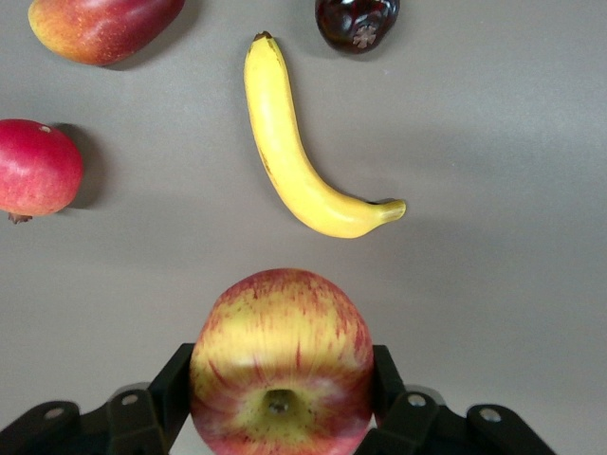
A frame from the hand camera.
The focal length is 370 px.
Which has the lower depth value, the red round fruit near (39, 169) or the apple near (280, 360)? the apple
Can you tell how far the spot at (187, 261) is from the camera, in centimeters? about 36.9 centimeters
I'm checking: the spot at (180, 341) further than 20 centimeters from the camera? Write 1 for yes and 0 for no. 1
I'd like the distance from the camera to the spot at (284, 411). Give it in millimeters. about 129 millimeters
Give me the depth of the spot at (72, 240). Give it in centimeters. about 36.7 centimeters
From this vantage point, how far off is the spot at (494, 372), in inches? about 15.5 inches
